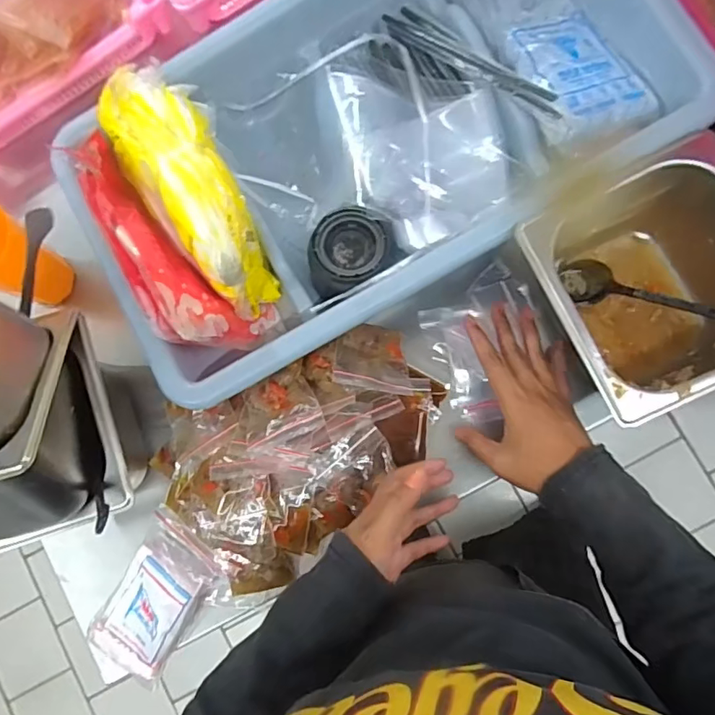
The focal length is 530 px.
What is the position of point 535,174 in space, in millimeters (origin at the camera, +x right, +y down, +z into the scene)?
(153, -153, 485)

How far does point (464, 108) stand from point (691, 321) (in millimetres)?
279

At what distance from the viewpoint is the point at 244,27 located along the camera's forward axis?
0.490 meters

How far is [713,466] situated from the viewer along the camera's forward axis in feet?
4.047

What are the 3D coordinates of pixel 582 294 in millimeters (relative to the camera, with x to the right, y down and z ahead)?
(202, -53, 493)

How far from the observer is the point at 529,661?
329mm

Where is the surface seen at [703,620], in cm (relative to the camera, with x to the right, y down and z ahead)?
(22.0, 16.9, 32.1)

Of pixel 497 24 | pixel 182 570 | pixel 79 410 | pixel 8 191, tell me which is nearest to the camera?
pixel 79 410

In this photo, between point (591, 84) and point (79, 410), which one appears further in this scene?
point (591, 84)

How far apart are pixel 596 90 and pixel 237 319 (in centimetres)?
36.8

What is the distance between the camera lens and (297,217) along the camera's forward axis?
50.7cm

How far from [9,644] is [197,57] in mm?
1514

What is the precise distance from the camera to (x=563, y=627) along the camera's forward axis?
0.345 metres

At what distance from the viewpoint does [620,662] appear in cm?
32.9

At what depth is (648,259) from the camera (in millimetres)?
504

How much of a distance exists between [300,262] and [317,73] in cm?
16.9

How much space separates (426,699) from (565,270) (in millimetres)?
385

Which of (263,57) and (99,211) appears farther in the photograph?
(263,57)

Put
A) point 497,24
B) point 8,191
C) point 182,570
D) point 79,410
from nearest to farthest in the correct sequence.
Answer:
point 79,410 < point 182,570 < point 497,24 < point 8,191

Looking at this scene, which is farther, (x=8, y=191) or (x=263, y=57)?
(x=8, y=191)

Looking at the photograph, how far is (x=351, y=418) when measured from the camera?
18.34 inches

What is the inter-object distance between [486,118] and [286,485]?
37.5 centimetres

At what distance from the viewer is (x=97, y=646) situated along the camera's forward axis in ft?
1.558
